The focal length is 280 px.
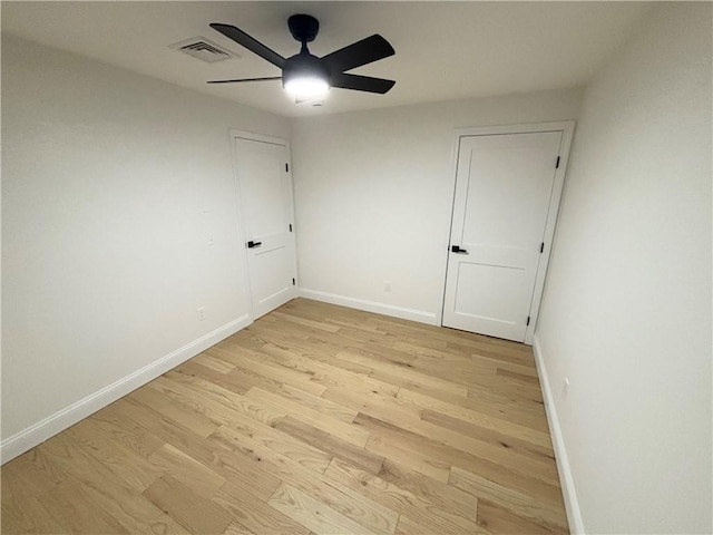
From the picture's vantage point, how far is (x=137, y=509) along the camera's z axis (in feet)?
4.67

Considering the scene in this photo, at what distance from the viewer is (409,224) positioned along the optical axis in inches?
122

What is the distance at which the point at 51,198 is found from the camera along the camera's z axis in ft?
5.58

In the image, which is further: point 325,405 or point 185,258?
point 185,258

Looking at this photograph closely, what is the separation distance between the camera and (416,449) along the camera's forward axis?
1.75m

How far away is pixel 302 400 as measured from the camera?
2139 mm

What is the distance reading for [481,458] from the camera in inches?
66.2

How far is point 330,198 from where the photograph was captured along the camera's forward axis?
344 cm

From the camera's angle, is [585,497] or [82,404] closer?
[585,497]

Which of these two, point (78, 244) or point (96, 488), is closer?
point (96, 488)

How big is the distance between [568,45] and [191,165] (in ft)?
9.01

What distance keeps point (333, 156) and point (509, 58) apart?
194 centimetres

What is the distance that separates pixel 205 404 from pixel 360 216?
2.33 m

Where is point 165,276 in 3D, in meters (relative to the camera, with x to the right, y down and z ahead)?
(-1.58, 0.08, 2.36)

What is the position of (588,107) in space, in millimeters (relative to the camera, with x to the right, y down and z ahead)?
(1673, -1152, 2053)

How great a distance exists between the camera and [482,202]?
8.95 ft

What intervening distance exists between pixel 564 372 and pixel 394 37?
2.20m

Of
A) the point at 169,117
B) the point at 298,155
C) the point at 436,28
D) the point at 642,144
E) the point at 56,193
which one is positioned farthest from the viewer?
the point at 298,155

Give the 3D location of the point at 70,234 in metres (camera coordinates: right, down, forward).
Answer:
(-1.80, -0.21, 1.80)

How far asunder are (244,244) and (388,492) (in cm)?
251

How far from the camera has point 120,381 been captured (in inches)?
85.0

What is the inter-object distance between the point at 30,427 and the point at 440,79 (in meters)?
3.54

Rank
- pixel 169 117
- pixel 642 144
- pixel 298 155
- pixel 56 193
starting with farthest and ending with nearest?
pixel 298 155, pixel 169 117, pixel 56 193, pixel 642 144
